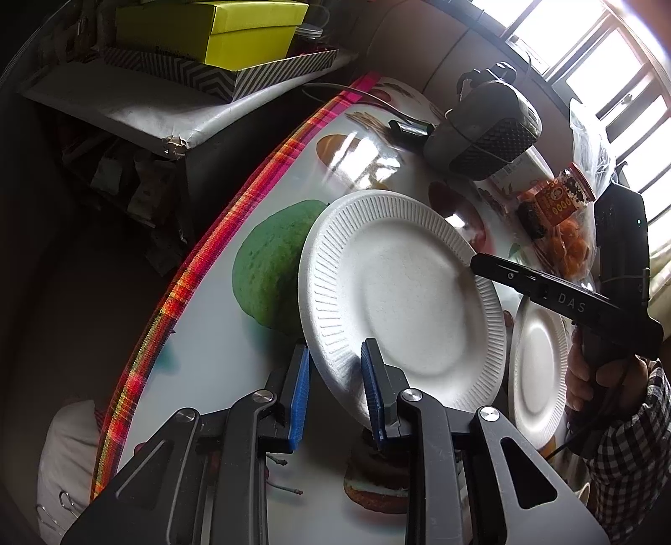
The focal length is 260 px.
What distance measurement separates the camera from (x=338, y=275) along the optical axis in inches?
5.44

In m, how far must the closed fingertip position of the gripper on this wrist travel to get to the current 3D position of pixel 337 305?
0.023

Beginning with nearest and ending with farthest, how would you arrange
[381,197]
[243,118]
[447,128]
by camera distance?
[381,197], [447,128], [243,118]

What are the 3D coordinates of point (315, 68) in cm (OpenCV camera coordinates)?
(-2.6, -30.1, 27.2)

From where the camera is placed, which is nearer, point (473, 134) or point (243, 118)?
point (473, 134)

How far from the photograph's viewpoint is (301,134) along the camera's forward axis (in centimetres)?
19.5

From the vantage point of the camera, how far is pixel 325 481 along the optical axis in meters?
0.106

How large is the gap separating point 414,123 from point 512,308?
24.6cm

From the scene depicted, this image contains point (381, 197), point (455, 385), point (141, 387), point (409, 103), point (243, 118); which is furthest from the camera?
point (409, 103)

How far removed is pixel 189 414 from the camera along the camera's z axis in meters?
0.062

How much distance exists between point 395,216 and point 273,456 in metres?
0.167

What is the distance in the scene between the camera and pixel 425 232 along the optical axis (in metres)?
0.185

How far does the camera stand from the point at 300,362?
100 mm

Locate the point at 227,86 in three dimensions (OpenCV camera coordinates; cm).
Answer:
(-10.1, -18.5, 17.6)

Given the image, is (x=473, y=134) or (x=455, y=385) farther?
(x=473, y=134)

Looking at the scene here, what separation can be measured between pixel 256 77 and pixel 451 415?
301mm

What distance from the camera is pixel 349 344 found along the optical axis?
124 millimetres

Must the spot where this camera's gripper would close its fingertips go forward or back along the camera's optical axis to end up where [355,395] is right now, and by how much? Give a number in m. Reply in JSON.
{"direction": "back", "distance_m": 0.023}

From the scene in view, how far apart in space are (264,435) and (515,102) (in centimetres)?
28.1

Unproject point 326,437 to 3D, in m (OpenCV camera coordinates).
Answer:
(-0.004, 0.081, 0.116)

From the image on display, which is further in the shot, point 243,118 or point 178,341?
point 243,118

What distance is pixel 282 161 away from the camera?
17.6 centimetres

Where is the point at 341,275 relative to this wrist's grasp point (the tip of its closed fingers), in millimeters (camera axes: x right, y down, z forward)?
(5, -38, 10)

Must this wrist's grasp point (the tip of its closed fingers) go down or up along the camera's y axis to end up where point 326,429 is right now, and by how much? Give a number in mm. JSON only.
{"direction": "down", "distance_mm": 42}

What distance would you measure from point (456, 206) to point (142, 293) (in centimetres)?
81.1

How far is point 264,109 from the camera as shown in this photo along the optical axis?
259 millimetres

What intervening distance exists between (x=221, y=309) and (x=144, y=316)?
0.702 metres
